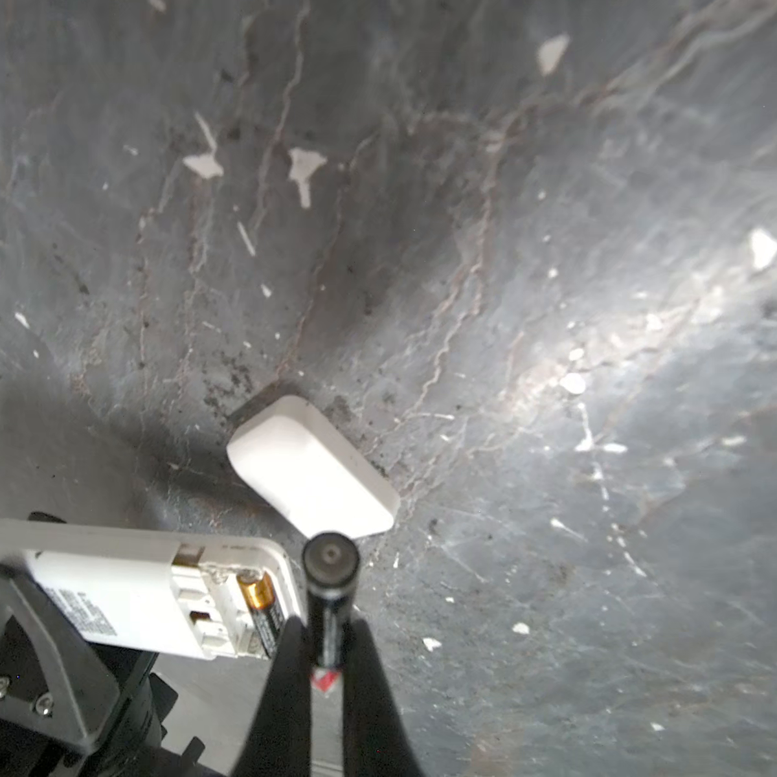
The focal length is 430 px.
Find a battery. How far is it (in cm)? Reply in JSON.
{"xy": [256, 586], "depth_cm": 13.9}
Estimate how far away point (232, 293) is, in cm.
11.8
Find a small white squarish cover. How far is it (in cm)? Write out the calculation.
Location: (290, 454)
Edges: (254, 417), (369, 534)
Size in pixels = √((369 - 254)² + (534 - 417)²) = 164 px
Actual size ≈ 5.3 cm
Depth = focal length × actual size / size in pixels = 430 × 5.3 / 164 = 13.9 cm
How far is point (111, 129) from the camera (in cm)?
10.0
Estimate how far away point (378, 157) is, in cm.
8.3
